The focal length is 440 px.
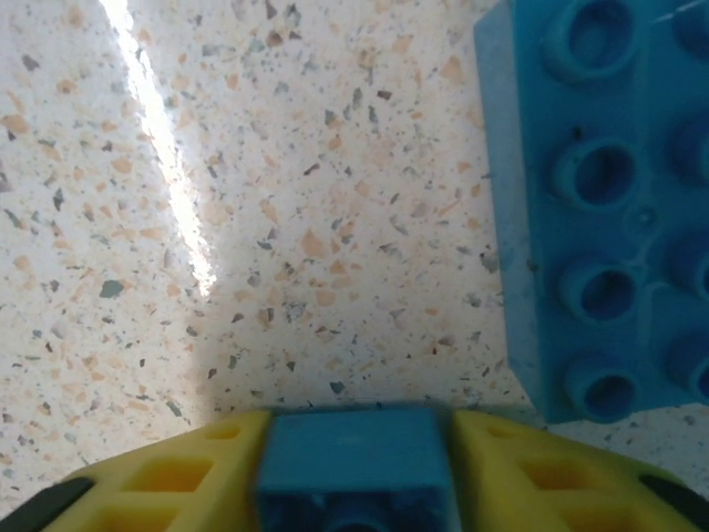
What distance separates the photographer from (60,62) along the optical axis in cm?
7.2

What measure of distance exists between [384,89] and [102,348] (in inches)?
2.94

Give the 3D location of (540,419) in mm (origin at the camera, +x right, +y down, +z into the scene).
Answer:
(39, 32, 91)

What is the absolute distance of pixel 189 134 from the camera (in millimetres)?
75

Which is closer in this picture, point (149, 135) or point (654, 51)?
point (654, 51)

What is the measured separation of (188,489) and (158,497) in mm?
14

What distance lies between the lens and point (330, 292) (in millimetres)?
83

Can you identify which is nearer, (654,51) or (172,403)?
(654,51)

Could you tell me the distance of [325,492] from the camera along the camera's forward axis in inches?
2.78

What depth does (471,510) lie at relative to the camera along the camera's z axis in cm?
7.6

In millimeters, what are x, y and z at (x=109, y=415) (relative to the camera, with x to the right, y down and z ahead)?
(-53, 31, 93)

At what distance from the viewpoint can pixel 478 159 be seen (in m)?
0.075

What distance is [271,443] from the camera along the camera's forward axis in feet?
0.265

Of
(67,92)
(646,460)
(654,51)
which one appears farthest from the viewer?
(646,460)

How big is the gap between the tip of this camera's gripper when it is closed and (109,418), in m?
0.055

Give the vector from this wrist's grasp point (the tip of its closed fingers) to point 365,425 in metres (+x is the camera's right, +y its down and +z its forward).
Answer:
(0.000, -0.005, -0.009)

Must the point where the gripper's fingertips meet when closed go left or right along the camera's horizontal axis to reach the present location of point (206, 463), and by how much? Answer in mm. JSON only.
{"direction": "left", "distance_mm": 26}

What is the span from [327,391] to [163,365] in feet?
0.112

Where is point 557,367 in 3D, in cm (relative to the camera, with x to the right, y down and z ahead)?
(3.1, 1.5, 6.6)

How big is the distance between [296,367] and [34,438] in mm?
62

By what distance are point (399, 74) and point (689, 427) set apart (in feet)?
0.309

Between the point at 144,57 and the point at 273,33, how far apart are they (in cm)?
2.2

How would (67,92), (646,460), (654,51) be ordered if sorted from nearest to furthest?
(654,51)
(67,92)
(646,460)

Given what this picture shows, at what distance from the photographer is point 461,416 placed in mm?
85

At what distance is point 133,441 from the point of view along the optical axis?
95mm
